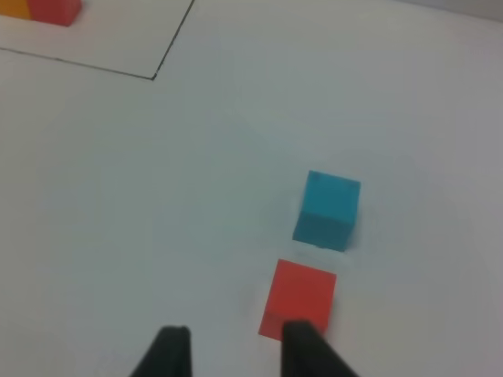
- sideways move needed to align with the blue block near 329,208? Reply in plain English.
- 9.0 cm to the right, more or less.
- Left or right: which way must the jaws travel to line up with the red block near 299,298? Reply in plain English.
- Pretty sure it's right.
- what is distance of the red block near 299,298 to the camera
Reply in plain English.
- Roughly 35.7 cm from the viewpoint.
